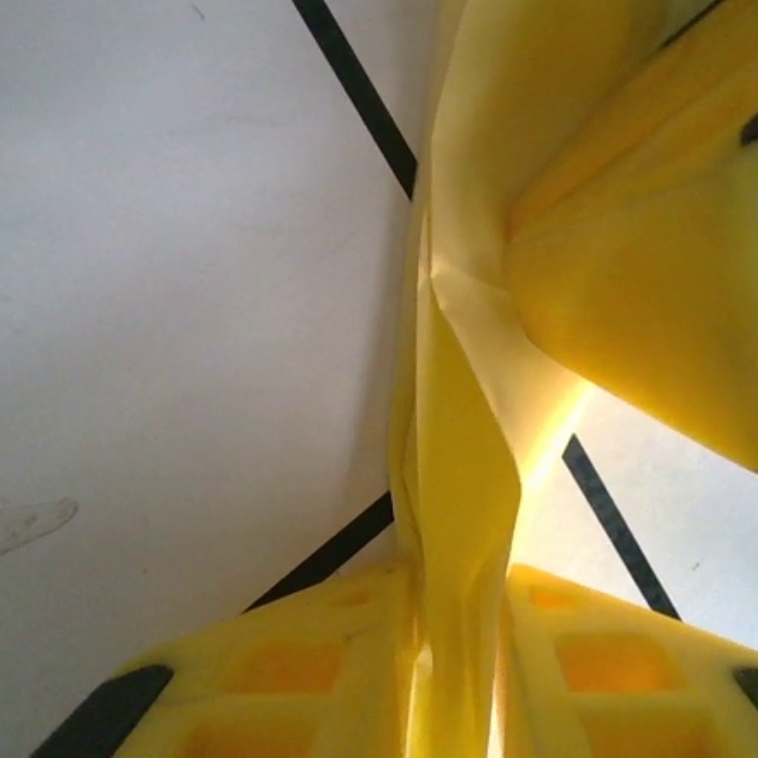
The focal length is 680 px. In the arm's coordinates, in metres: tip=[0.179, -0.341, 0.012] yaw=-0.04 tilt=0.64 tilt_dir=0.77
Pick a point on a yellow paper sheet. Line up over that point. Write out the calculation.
Yellow paper sheet: at (459, 450)
Where the gripper would land: (448, 596)
Error right in the picture ≈ 0.001 m
Error up in the picture ≈ 0.021 m
Picture right, in the arm's axes = (cos(yaw), sin(yaw)) = (cos(-0.04), sin(-0.04)) = (0.999, -0.040)
Picture up, in the arm's axes = (-sin(yaw), cos(yaw)) = (0.040, 0.999)
Move = error right × picture right + error up × picture up = 0.001 × (0.999, -0.040) + 0.021 × (0.040, 0.999) = (0.002, 0.021) m
New position = tip + move = (0.179, -0.341) + (0.002, 0.021) = (0.181, -0.320) m
Length of the move = √(0.002² + 0.021²) = 0.021 m
Lined up to begin with (within 0.02 m)? 0.021 ≥ 0.02, so no
